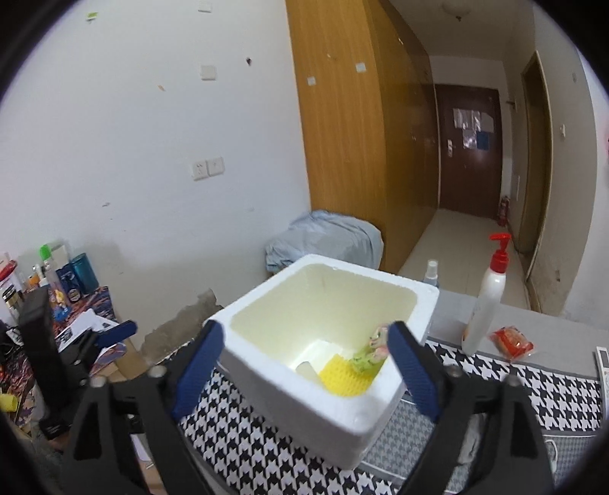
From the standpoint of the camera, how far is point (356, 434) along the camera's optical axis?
11.1 cm

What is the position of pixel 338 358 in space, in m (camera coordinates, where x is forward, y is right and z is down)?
(0.304, 0.047, 0.138)

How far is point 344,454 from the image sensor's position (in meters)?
0.148

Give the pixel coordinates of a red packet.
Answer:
(512,342)

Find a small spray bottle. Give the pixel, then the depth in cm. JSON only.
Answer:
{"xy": [432, 271], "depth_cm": 32.8}

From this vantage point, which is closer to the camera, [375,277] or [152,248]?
[375,277]

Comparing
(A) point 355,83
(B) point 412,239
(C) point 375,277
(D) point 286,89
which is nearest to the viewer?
(C) point 375,277

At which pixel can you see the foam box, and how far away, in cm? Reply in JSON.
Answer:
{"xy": [289, 385], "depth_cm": 14.5}

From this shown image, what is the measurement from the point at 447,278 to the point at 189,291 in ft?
6.184

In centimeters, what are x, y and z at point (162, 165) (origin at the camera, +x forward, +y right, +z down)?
(84.5, -63.8, -41.9)

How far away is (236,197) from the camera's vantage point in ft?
3.964

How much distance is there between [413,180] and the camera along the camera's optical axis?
178.6 centimetres

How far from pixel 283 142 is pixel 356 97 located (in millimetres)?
547

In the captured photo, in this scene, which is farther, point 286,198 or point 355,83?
point 286,198

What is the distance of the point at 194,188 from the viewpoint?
3.288ft

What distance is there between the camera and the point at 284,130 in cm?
133.8

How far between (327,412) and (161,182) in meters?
1.085

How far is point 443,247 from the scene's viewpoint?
7.107ft

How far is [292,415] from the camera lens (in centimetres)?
16.2

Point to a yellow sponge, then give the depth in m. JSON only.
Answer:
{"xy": [345, 378], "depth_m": 0.274}

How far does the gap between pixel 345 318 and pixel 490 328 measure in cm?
30.1
